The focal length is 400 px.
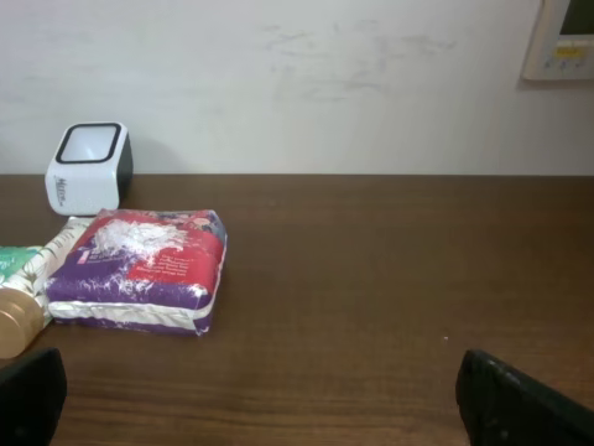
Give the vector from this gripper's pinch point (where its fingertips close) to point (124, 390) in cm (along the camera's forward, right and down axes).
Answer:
(18.5, -11.6, 8.7)

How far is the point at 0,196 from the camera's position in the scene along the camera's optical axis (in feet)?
1.769

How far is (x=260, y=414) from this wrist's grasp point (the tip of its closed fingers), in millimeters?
202

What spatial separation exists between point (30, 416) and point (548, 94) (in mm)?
685

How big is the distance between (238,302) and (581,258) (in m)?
0.369

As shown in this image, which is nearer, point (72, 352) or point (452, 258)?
point (72, 352)

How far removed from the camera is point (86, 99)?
560 mm

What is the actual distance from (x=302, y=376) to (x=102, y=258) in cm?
18.8

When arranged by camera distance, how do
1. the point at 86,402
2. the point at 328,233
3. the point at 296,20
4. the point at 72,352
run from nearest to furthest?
the point at 86,402
the point at 72,352
the point at 328,233
the point at 296,20

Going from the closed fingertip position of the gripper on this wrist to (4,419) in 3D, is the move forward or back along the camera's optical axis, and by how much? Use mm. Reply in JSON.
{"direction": "back", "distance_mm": 25}

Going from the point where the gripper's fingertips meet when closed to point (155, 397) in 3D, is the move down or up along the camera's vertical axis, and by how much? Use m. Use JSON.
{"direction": "down", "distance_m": 0.090}

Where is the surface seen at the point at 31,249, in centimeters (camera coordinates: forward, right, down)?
(36.7, -25.8, 2.6)

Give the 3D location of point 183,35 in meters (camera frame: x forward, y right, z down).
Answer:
(0.527, -0.153, -0.253)

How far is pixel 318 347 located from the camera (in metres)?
0.327

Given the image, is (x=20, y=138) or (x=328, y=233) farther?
(x=20, y=138)

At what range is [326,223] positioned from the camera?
1.646 ft

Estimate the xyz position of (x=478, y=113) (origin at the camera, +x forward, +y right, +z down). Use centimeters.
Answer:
(59.8, 25.8, -15.7)

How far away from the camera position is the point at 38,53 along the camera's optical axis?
0.527 m

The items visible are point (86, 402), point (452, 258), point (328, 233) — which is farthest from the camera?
point (328, 233)

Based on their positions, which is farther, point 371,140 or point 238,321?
point 371,140

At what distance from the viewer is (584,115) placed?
60.5cm

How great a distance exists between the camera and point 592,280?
422mm

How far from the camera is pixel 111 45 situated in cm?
52.7

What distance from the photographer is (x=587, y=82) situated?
58.1 cm

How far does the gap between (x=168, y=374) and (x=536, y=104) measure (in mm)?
595

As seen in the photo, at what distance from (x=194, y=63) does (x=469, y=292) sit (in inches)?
17.51

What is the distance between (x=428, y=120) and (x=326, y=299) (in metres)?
0.352
